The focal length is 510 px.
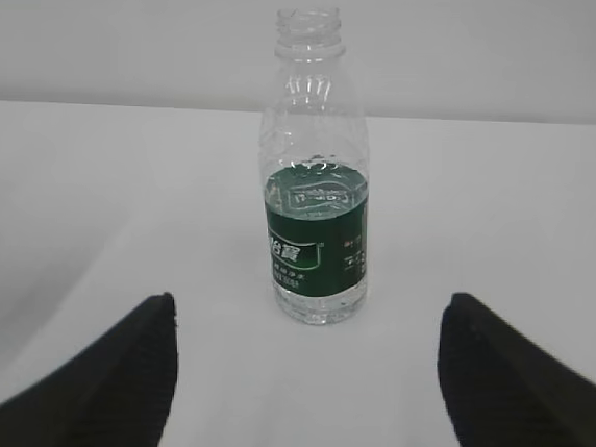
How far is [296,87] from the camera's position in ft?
0.77

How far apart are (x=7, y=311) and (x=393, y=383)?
0.785ft

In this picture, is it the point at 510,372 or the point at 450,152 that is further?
the point at 450,152

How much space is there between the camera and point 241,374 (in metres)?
0.28

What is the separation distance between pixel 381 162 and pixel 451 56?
14.1 centimetres

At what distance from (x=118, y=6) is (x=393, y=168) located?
332 mm

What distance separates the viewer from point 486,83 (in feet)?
1.69

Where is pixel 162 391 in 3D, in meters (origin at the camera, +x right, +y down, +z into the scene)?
(-0.029, 0.035, 0.111)

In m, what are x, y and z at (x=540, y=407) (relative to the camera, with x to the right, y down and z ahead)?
(0.035, 0.026, 0.074)

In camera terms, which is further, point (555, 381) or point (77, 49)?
point (77, 49)

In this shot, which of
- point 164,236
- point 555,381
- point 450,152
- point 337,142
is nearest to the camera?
point 555,381

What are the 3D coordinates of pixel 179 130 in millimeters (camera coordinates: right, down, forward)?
(-121, -95, 525)

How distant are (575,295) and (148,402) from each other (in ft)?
0.96

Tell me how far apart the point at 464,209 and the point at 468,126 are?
5.89 inches

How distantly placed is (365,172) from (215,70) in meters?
0.35

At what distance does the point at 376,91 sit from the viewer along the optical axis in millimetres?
538

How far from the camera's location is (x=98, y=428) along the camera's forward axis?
8.2cm

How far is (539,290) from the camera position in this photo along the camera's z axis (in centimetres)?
32.1

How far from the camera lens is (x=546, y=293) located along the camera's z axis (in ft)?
1.05

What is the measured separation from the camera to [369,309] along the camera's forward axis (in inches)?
12.38

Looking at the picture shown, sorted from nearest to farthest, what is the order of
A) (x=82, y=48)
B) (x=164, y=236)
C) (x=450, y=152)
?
1. (x=164, y=236)
2. (x=450, y=152)
3. (x=82, y=48)

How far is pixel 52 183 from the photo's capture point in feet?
1.47
